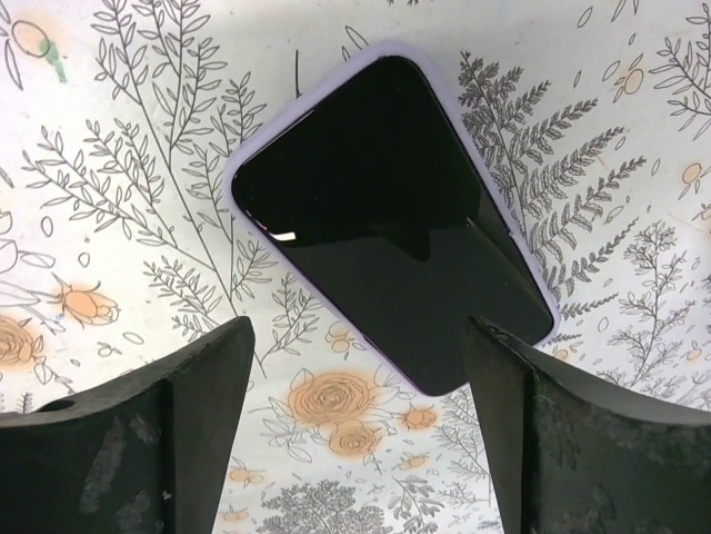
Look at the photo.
Quick check: fingertips to the lilac case at [383, 49], along the approach axis, how far? Round it.

about 5cm

How far must the arm move sideways so the gripper is aligned with the lilac case at [383, 49]? Round it.

right: 1cm

